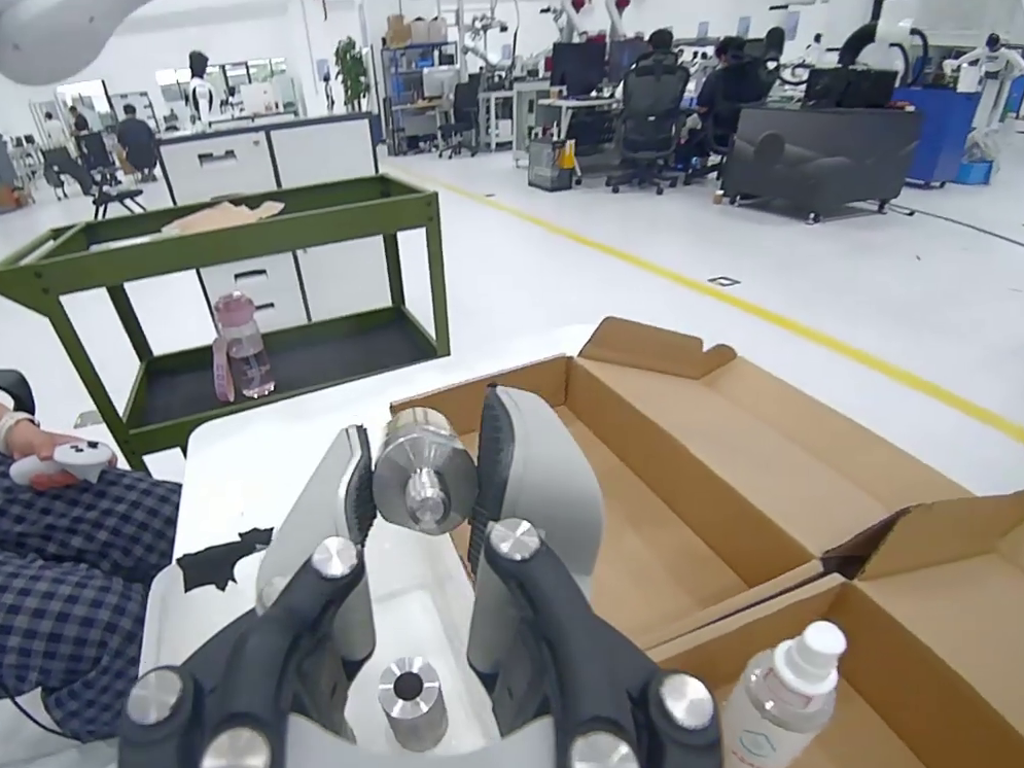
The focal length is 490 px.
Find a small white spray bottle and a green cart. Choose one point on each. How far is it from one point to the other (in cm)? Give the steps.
Small white spray bottle: pixel (774, 720), depth ~ 21.8 cm
Green cart: pixel (233, 245), depth ~ 79.5 cm
Difference in the image plane ~ 66.0 cm
Depth difference = 79.5 - 21.8 = 57.7 cm
Total distance = sqrt(difference in the image plane**2 + depth difference**2) = sqrt(66.0**2 + 57.7**2) = 87.7 cm
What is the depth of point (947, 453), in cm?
127.7
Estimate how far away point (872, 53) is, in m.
2.774
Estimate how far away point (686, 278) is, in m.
2.504
